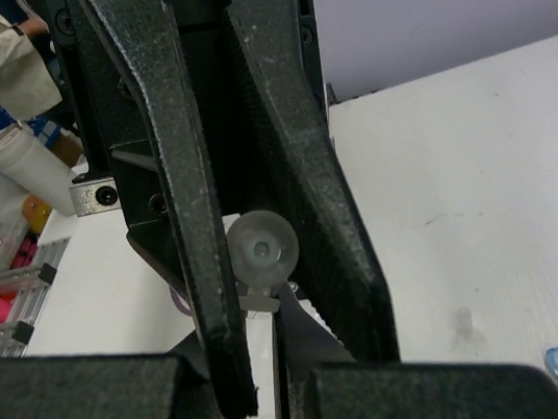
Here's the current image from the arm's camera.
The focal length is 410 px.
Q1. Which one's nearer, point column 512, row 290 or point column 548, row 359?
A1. Point column 548, row 359

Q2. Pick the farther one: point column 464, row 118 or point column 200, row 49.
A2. Point column 464, row 118

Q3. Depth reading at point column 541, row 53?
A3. 56.2 centimetres

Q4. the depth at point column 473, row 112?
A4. 55.1 centimetres

